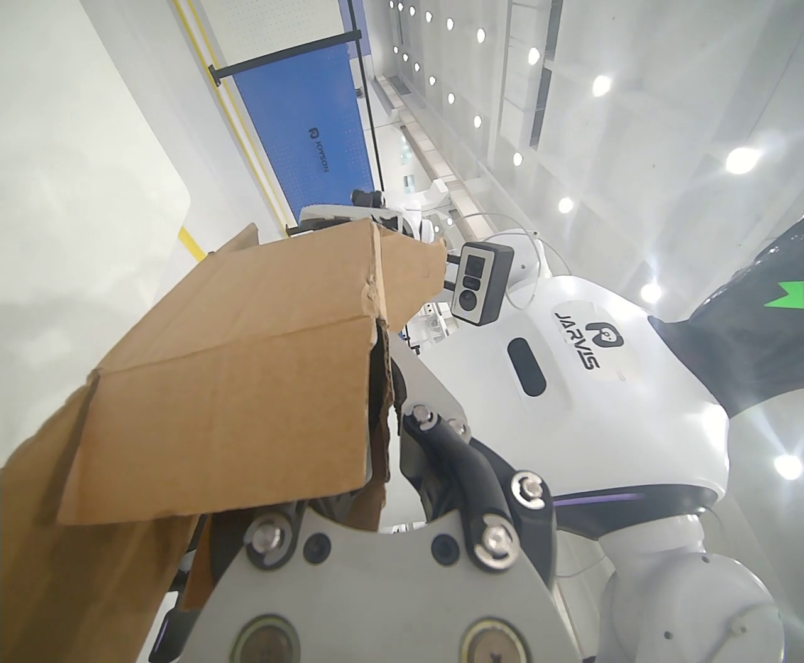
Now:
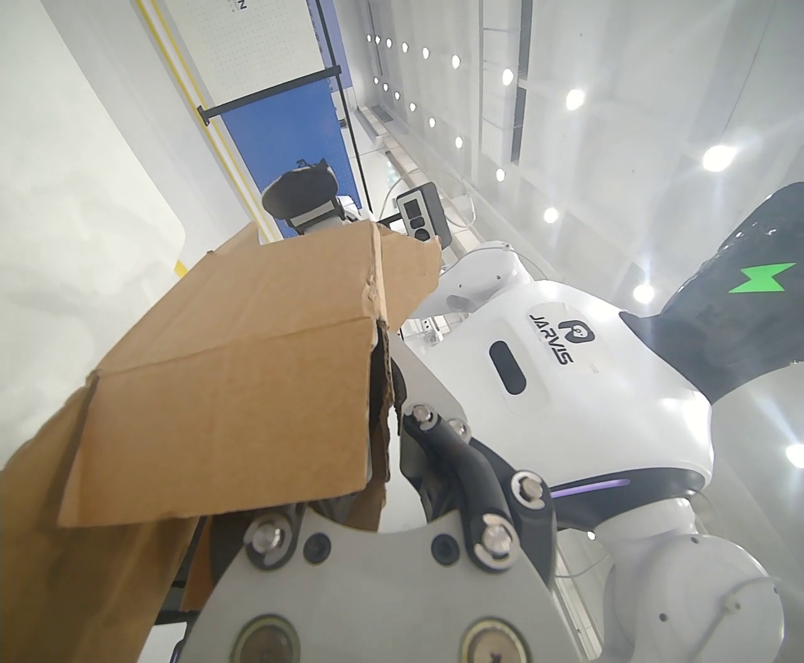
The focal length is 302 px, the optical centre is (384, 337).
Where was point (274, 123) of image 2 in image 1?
[287, 88]
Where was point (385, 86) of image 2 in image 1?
[405, 57]
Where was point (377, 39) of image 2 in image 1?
[399, 5]
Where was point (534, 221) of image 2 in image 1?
[548, 210]
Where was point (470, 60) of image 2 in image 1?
[495, 35]
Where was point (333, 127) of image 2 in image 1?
[349, 96]
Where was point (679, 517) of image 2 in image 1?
[689, 534]
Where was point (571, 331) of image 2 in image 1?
[599, 334]
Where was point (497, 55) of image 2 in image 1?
[524, 32]
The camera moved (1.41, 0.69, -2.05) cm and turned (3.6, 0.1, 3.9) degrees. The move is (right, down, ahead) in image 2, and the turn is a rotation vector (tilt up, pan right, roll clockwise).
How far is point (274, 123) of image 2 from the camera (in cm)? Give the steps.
Match in image 1: (287, 88)
Lens distortion: too large to triangulate
Depth ~ 245.8 cm
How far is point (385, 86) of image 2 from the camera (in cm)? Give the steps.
Match in image 1: (405, 57)
Lens distortion: too large to triangulate
Depth ~ 631.9 cm
